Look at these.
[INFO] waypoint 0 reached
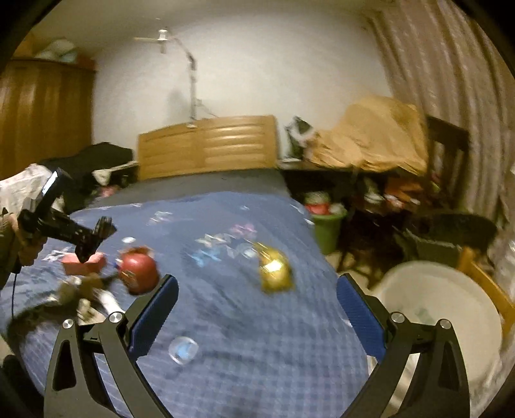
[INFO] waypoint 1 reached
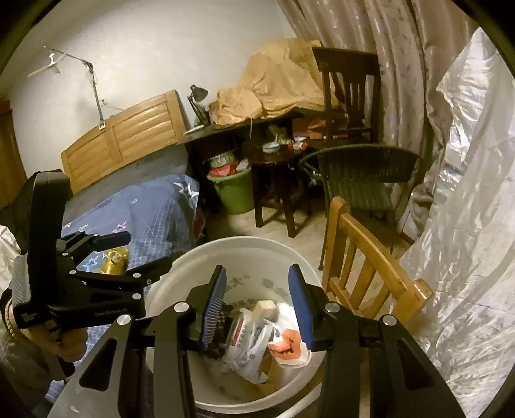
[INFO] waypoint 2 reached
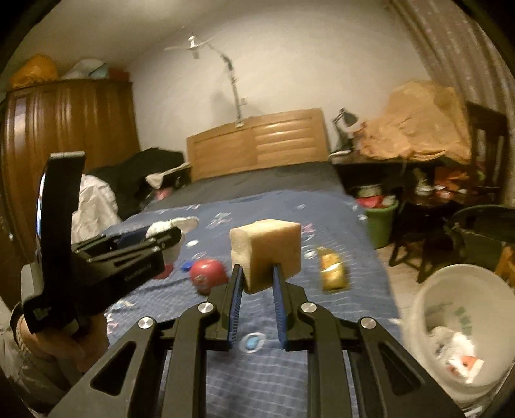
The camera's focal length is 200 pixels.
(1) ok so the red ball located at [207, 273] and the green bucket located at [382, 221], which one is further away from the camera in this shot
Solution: the green bucket
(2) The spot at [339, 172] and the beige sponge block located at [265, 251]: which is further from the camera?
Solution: the spot at [339, 172]
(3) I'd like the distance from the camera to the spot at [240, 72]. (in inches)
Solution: 65.6 in
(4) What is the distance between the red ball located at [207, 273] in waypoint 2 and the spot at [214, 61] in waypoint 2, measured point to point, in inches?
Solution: 90.9 in
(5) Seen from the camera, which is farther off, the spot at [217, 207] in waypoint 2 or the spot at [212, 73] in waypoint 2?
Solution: the spot at [212, 73] in waypoint 2
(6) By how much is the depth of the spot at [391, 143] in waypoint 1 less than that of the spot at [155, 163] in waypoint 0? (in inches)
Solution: 42.2 in
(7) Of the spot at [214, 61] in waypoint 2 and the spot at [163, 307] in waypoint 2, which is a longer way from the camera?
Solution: the spot at [214, 61] in waypoint 2
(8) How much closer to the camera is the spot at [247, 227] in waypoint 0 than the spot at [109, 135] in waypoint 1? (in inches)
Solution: 35.0 in
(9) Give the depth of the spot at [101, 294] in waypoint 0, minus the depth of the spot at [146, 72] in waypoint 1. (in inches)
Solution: -41.1 in
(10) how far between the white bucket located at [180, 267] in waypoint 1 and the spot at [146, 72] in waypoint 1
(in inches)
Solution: 79.3 in
